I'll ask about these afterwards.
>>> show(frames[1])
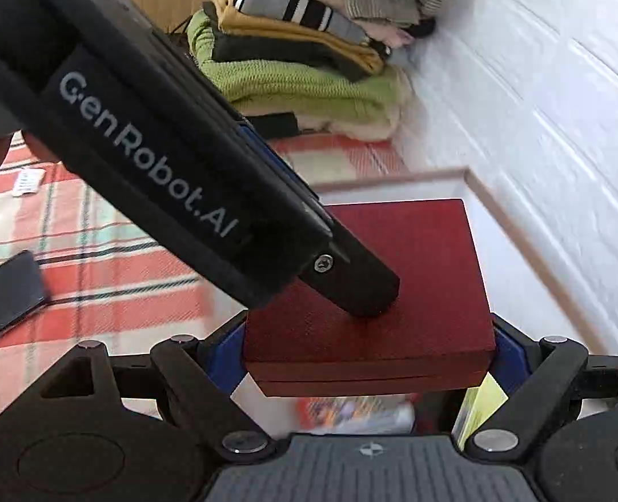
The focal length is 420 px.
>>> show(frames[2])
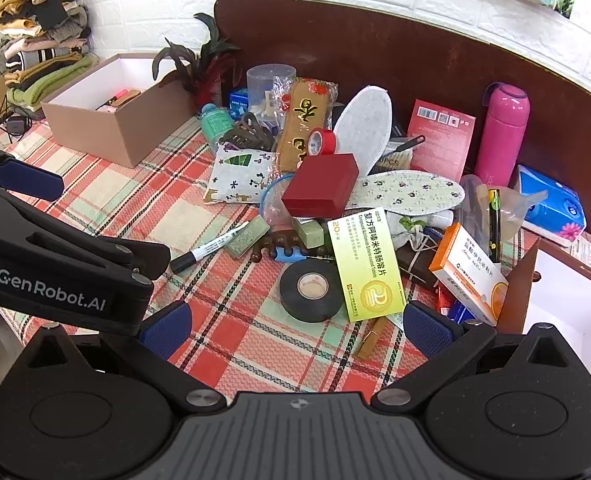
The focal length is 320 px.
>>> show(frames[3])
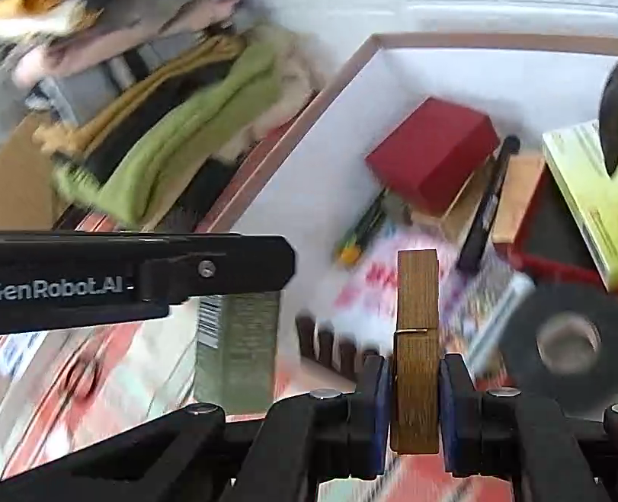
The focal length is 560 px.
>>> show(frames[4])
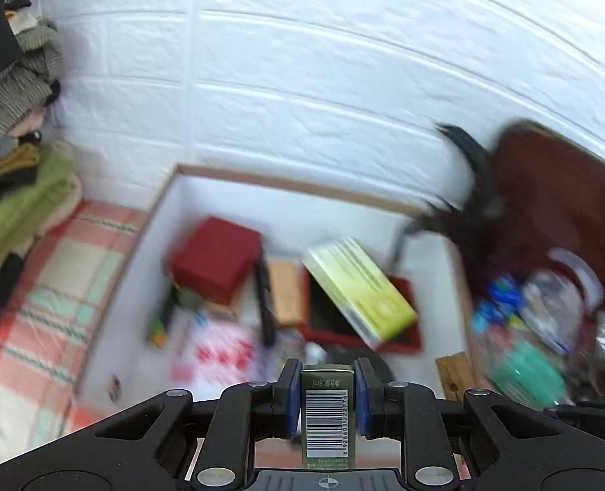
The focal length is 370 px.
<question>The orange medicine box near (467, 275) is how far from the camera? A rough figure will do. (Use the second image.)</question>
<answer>Approx. 32 cm.</answer>
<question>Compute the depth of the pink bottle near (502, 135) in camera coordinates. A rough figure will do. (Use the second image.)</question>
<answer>Approx. 38 cm.</answer>
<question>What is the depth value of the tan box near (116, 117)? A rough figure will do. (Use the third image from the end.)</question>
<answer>Approx. 45 cm.</answer>
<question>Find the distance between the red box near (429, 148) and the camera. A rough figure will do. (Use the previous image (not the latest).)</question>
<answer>Approx. 41 cm.</answer>
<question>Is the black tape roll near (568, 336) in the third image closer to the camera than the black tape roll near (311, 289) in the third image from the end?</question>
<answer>Yes.</answer>
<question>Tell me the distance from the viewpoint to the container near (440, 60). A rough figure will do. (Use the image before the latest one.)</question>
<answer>Approx. 42 cm.</answer>
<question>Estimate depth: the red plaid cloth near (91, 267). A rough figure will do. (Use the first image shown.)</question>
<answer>Approx. 39 cm.</answer>
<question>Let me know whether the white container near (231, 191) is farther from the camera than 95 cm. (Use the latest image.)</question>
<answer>No.</answer>
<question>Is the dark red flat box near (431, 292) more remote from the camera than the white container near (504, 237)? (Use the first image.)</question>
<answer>No.</answer>
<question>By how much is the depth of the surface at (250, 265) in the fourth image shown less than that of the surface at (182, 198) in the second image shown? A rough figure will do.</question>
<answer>8 cm.</answer>
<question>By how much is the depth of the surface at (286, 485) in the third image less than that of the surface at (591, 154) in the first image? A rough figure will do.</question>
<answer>22 cm.</answer>
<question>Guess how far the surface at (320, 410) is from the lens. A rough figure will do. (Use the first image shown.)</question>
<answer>Approx. 32 cm.</answer>
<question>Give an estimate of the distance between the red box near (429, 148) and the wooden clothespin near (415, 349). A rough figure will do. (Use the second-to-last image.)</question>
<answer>Approx. 30 cm.</answer>
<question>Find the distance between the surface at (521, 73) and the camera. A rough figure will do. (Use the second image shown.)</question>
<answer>Approx. 35 cm.</answer>
